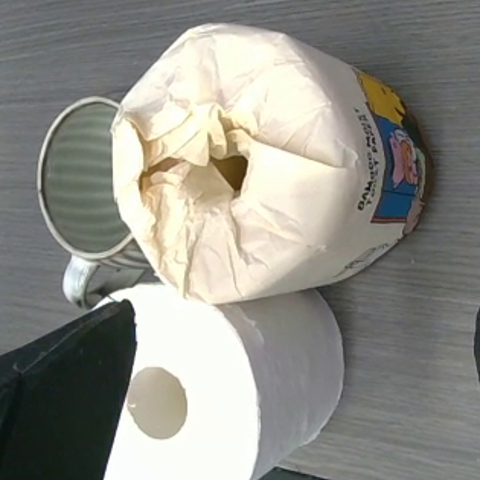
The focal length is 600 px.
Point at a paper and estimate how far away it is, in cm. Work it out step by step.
Position in the image: (270, 165)
Endpoints: (245, 28), (291, 290)
Size in the image = sqrt((291 - 245)^2 + (290 - 28)^2) = 266 px
Real size ≈ 10.7 cm
Distance = focal length * real size / size in the image = 600 * 10.7 / 266 = 24.1 cm
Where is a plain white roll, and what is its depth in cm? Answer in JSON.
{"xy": [236, 383], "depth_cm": 25.6}
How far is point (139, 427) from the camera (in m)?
0.280
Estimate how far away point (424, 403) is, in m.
0.323
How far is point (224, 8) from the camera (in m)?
0.365
